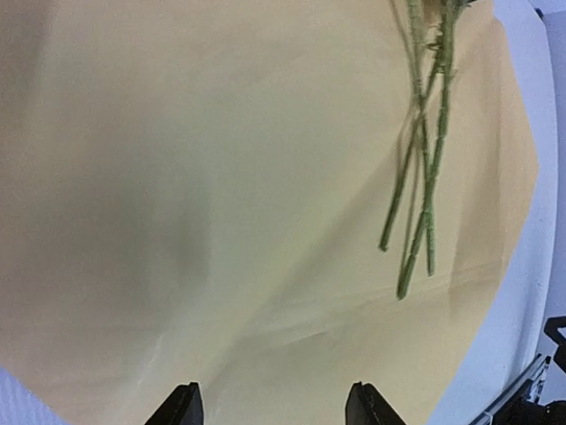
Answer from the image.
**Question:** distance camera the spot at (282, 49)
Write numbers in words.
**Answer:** one hundred eighty millimetres

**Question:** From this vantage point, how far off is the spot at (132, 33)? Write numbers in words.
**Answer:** one hundred thirty-five millimetres

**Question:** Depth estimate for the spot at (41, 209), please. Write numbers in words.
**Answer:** one hundred twenty millimetres

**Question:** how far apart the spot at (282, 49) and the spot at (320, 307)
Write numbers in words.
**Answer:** one hundred forty-nine millimetres

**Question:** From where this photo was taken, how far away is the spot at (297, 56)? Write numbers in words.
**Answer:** one hundred eighty-six millimetres

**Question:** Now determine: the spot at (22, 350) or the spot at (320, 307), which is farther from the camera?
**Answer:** the spot at (320, 307)

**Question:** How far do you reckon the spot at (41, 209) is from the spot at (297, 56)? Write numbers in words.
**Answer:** one hundred fifty millimetres

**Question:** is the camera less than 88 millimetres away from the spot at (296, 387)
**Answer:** nope

